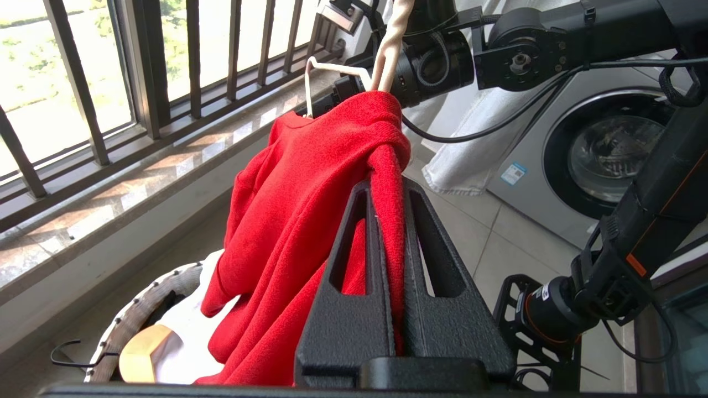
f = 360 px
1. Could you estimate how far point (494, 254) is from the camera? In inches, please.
approximately 56.2 in
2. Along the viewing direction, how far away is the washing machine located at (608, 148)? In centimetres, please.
approximately 143.7 cm
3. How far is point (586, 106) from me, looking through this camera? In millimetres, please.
approximately 1236 mm
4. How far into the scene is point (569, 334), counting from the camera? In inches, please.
approximately 21.8 in
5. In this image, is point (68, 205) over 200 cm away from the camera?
no
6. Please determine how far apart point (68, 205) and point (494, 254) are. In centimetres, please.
approximately 136.1 cm
